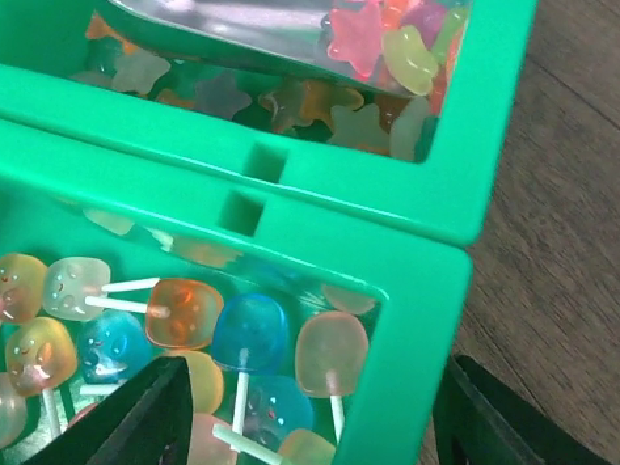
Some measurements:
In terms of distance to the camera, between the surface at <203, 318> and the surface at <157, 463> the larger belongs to the surface at <203, 318>.
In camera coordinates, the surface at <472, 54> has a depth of 0.08 metres.
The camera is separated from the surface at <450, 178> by 0.08 metres.
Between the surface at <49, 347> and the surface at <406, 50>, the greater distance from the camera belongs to the surface at <49, 347>.
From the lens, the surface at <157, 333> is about 0.15 metres away.
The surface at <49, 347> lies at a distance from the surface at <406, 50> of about 0.14 metres.
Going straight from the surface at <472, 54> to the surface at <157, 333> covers 0.12 metres.
